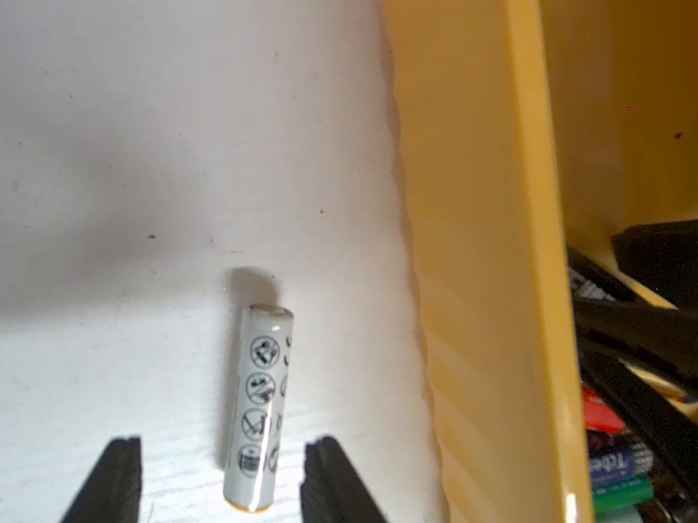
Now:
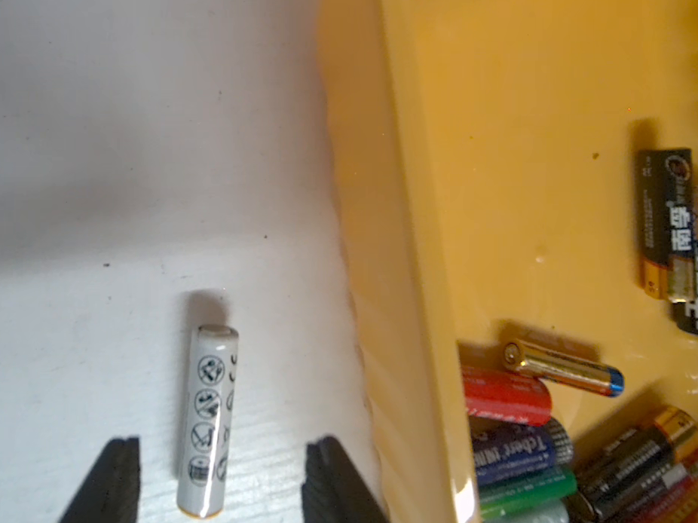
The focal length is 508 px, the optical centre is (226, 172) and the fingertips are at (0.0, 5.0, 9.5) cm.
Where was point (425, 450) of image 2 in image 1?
[511, 436]
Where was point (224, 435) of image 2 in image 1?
[276, 423]
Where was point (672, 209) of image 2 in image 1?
out of view
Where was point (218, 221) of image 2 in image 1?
[271, 194]
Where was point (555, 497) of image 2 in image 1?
[630, 503]
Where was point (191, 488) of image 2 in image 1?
[240, 479]
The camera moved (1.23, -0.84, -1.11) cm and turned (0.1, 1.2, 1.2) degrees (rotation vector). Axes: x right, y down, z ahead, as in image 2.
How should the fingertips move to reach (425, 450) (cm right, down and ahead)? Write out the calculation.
In image 1: (511, 436)
Lens distortion: small
Corrected for the turn = (511, 436) rotated by (-0.1, -1.2, -1.2) degrees = (503, 428)
Parallax in x = 503 − 425 = 78 px
Pixels from centre = 503 − 226 = 277 px
Depth = (focal length × move right − pixels from centre × move ahead) ÷ parallax = (508 × 1.23 − 277 × (-1.11)) ÷ 78 = (624.84 − (-307.47)) ÷ 78 = 932.31 ÷ 78 = 12.0 cm
Right of the camera ≈ 4.7 cm
Down from the camera ≈ 6.2 cm
Offset = (right, down, depth) − fingertips = (4.7, 6.2, 12.0) − (0.0, 5.0, 9.5) = (4.7, 1.2, 2.5) cm
Would closing now pinch that exact spot? no
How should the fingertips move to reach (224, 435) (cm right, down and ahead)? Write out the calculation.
In image 1: (276, 423)
Lens distortion: small
Corrected for the turn = (276, 423) rotated by (-0.1, -1.2, -1.2) degrees = (271, 423)
Parallax in x = 271 − 224 = 47 px
Pixels from centre = 271 − 226 = 45 px
Depth = (focal length × move right − pixels from centre × move ahead) ÷ parallax = (508 × 1.23 − 45 × (-1.11)) ÷ 47 = (624.84 − (-49.95)) ÷ 47 = 674.79 ÷ 47 = 14.4 cm
Right of the camera ≈ -0.1 cm
Down from the camera ≈ 7.0 cm
Offset = (right, down, depth) − fingertips = (-0.1, 7.0, 14.4) − (0.0, 5.0, 9.5) = (-0.1, 2.0, 4.9) cm
Would closing now pinch that exact spot? no
